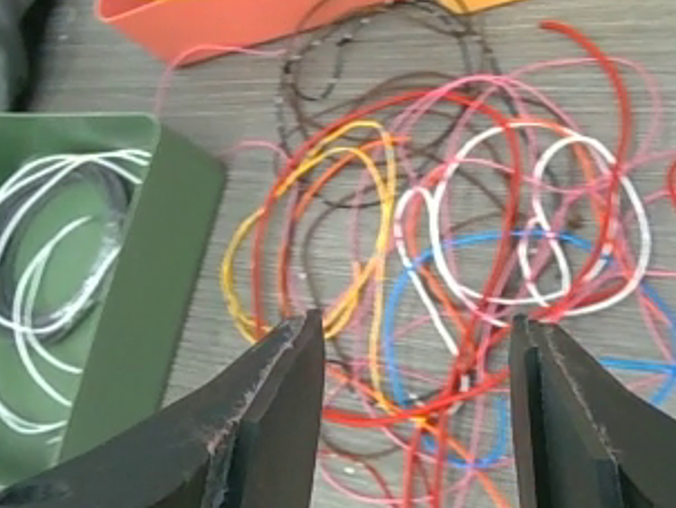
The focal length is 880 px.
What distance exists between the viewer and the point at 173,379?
0.477 m

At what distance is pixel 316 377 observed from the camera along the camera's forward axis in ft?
0.471

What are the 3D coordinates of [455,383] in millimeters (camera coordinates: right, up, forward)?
(52, -57, 383)

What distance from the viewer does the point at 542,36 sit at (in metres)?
0.423

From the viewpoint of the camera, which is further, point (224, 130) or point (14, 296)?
point (14, 296)

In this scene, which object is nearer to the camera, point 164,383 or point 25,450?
point 164,383

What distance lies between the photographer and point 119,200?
20.79 inches

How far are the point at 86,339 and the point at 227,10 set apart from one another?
0.202 metres

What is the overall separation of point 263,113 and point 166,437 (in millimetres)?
423

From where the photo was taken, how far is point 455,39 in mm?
451

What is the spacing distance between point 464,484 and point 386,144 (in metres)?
0.176

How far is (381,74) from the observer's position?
18.43 inches

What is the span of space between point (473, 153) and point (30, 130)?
10.98 inches

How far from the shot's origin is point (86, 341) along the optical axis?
0.516 meters

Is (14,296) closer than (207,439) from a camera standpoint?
No

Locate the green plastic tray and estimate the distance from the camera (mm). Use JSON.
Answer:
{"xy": [162, 249], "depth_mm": 465}

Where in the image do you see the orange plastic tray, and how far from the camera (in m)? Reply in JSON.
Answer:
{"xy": [251, 14], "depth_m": 0.492}

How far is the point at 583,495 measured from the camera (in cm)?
9.0

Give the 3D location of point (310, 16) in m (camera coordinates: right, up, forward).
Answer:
(-0.015, 0.132, 0.489)
